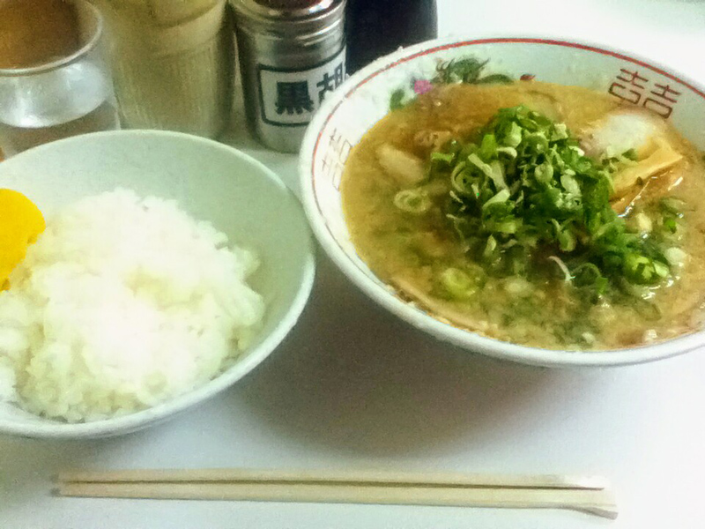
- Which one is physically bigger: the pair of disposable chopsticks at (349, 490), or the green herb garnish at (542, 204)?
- The pair of disposable chopsticks.
